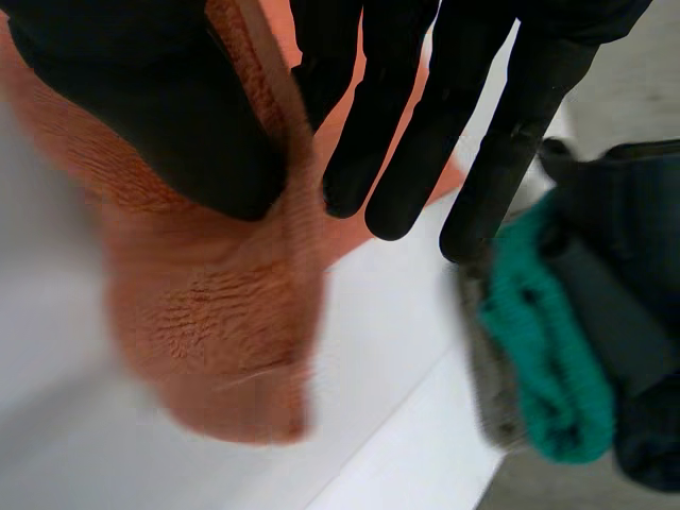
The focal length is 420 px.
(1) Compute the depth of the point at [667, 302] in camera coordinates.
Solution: 23 cm.
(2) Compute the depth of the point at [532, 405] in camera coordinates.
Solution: 29 cm.
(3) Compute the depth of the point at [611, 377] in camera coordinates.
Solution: 25 cm.
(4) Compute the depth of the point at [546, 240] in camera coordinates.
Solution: 27 cm.
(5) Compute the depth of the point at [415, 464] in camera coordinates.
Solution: 29 cm.
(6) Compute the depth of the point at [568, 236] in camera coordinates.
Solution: 26 cm.
